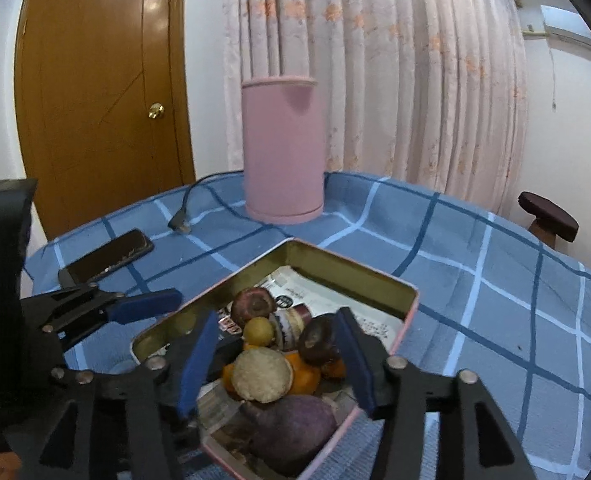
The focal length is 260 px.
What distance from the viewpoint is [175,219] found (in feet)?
1.18

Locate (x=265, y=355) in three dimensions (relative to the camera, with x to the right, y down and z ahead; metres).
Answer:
(-0.016, 0.065, 0.133)

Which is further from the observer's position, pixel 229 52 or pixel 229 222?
pixel 229 52

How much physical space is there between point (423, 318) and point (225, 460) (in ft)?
0.73

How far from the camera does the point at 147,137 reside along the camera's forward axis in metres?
0.85

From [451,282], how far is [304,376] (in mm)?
230

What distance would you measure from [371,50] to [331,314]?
1.25 m

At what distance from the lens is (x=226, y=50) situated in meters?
0.70

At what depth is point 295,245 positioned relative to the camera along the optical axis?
0.28 meters

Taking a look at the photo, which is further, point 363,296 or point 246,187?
point 246,187

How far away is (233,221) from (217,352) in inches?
12.17

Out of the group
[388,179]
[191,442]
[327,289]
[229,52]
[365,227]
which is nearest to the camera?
[191,442]

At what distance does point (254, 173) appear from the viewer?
38.6cm

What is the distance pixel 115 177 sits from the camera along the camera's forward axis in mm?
844

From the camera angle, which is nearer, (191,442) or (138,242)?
(191,442)

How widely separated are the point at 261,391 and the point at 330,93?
42.70 inches

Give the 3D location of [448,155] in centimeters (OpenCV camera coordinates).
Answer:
(91.6, -50.4, 126.3)

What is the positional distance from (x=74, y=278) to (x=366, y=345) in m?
0.37

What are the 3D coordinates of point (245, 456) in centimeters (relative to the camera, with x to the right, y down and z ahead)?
(-3.0, 14.2, 12.1)

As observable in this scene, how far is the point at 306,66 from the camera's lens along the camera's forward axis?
0.84 metres

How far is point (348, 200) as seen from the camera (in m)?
0.45

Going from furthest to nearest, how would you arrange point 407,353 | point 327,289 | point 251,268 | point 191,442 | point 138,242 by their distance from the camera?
1. point 138,242
2. point 327,289
3. point 251,268
4. point 407,353
5. point 191,442

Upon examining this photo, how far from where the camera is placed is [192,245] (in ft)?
1.13
